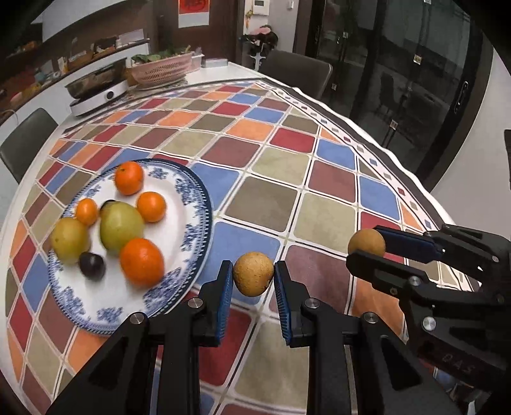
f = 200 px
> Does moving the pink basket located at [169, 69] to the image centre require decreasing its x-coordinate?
No.
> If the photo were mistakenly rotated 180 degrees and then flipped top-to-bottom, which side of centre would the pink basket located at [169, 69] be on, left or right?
Right.
